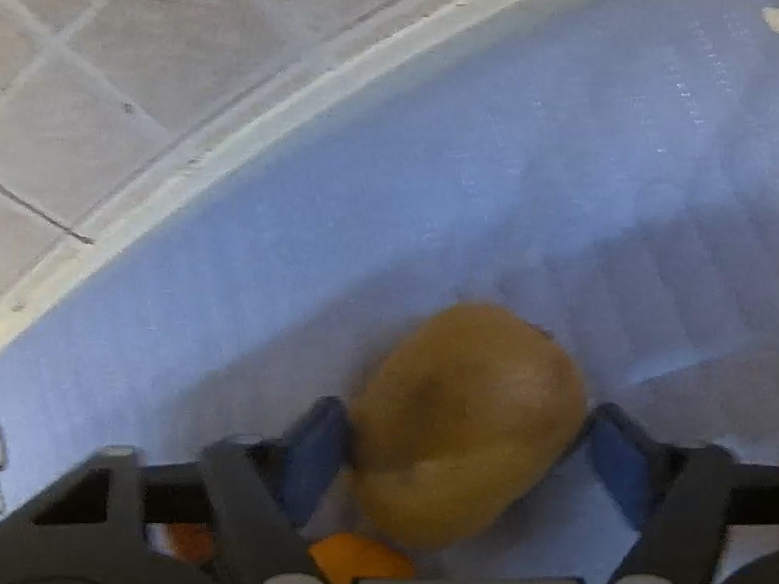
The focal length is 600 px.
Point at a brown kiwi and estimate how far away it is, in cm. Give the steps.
Pixel: (469, 420)
Endpoints: (361, 512), (550, 336)
Size in pixels = √((550 - 361)² + (512 - 336)²) = 258 px
Physical size ≈ 6.0 cm
Depth = focal length × physical size / size in pixels = 600 × 6.0 / 258 = 14.0 cm
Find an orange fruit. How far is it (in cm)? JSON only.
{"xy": [357, 561], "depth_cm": 15.3}
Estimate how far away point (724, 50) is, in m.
0.182
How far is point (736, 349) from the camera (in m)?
0.151
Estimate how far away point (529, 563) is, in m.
0.149
